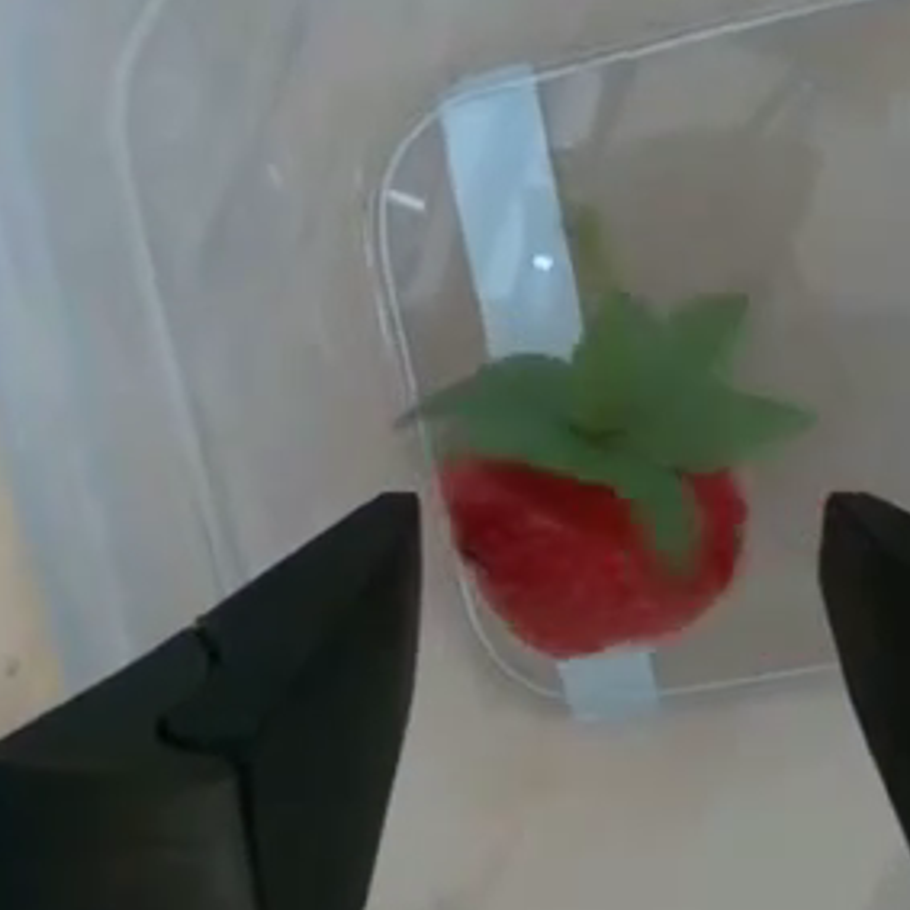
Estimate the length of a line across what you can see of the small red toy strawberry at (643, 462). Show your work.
Actual span ~ 4.0 cm
Edges: (468, 558), (759, 399)
Span in pixels = sqrt((759 - 468)**2 + (558 - 399)**2) = 332 px
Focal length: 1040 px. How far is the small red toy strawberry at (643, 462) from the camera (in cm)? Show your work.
Distance from the camera = focal length * actual span / span in pixels = 1040 * 4.0 / 332 = 12.5 cm
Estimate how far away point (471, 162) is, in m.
0.127
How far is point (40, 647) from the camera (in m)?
0.140
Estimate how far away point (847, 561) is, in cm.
9.9
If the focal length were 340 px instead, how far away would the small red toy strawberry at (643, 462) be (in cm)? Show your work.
Distance from the camera = focal length * actual span / span in pixels = 340 * 4.0 / 332 = 4.1 cm
